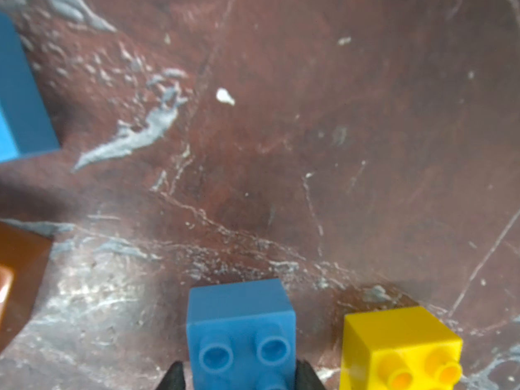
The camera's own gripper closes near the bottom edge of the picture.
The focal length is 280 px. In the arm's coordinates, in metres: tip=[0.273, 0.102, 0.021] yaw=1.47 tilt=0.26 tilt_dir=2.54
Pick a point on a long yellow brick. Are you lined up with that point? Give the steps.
Long yellow brick: pixel (403, 360)
Where the gripper would land: (240, 375)
Offset right in the image ~ 0.051 m
Offset up in the image ~ 0.008 m
Image right, in the arm's axes = (cos(yaw), sin(yaw)) = (cos(1.47), sin(1.47)) = (0.101, 0.995)
Image up, in the arm's axes = (-sin(yaw), cos(yaw)) = (-0.995, 0.101)
Move = offset right * image right + offset up * image up = 0.051 * (0.101, 0.995) + 0.008 * (-0.995, 0.101) = (-0.003, 0.052) m
New position = tip + move = (0.273, 0.102) + (-0.003, 0.052) = (0.270, 0.154) m
Length of the move = sqrt((-0.003)**2 + 0.052**2) = 0.052 m
Lined up (within 0.02 m)? 0.052 >= 0.02, so no
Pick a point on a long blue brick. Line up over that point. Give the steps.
Long blue brick: pixel (242, 312)
Where the gripper would land: (240, 375)
Offset right in the image ~ -0.001 m
Offset up in the image ~ 0.026 m
Image right, in the arm's axes = (cos(yaw), sin(yaw)) = (cos(1.47), sin(1.47)) = (0.101, 0.995)
Image up, in the arm's axes = (-sin(yaw), cos(yaw)) = (-0.995, 0.101)
Move = offset right * image right + offset up * image up = -0.001 * (0.101, 0.995) + 0.026 * (-0.995, 0.101) = (-0.026, 0.002) m
New position = tip + move = (0.273, 0.102) + (-0.026, 0.002) = (0.247, 0.104) m
Length of the move = sqrt((-0.026)**2 + 0.002**2) = 0.026 m
Lined up before the move (within 0.02 m)? 0.026 >= 0.02, so no
